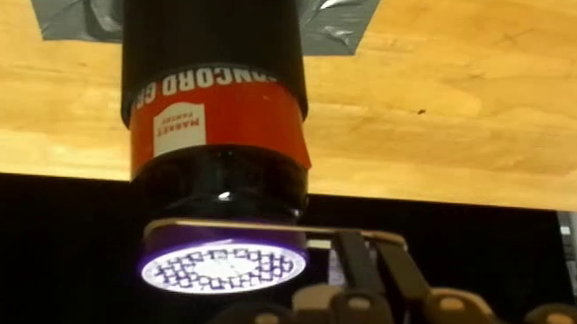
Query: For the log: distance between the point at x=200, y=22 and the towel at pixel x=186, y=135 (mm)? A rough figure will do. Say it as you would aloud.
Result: No towel in this image.
Query: Point to a bottle.
Result: x=222, y=122
Query: How far from the camera would you say the point at x=427, y=183 is (mm)? A rough figure will do. Say it as you would aloud.
Result: Five hundred ninety-one millimetres.
